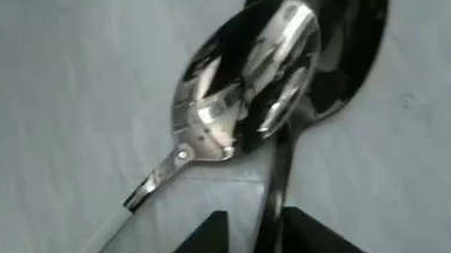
A person facing toward the camera: which side of the dark spoon near (330,20) is the silver spoon near (246,67) on for them, left or right?
Answer:
right
Is there more horizontal room between the dark spoon near (330,20) and the right edge of the photo than between it and the left edge?
Answer:
no
